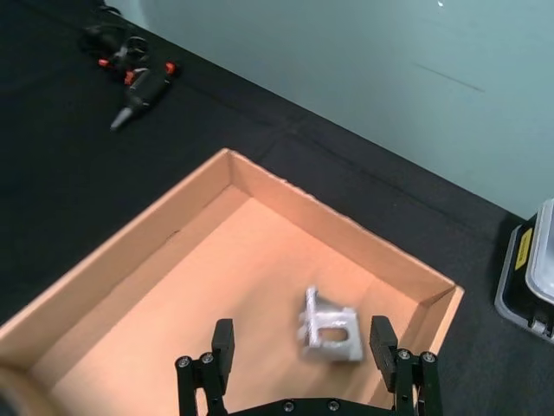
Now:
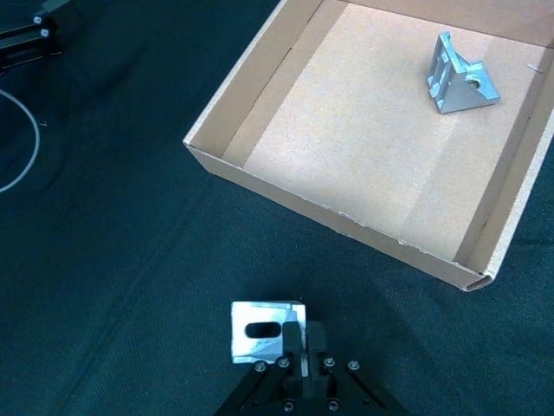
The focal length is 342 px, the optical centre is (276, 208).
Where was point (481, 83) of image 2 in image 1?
[350, 334]
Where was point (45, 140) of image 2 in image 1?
out of view
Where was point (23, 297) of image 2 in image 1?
out of view
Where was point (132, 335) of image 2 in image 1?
out of view
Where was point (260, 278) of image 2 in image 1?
out of view
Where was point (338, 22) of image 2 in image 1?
[235, 215]
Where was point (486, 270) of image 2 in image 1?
out of view
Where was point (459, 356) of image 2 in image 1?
out of view
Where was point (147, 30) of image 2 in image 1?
[41, 163]
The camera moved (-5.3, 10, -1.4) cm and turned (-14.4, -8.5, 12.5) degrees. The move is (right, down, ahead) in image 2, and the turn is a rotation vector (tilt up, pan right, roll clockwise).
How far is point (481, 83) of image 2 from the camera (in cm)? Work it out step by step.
In image 1: (350, 334)
Lens distortion: small
With the camera's turn undone = (350, 334) rotated by (14.4, 8.5, -12.5) degrees = (416, 223)
Parallax in y = 223 − 83 = 140 px
Pixels from centre = 223 − 208 = 15 px
Depth = (focal length × move down − pixels from centre × move ahead) / parallax = (342 × 10 − 15 × (-1.4)) / 140 = (3420 − (-21)) / 140 = 3441 / 140 = 24.6 cm
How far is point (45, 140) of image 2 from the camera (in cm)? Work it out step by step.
In image 1: out of view, so can't triangulate
Depth ≈ 30.8 cm
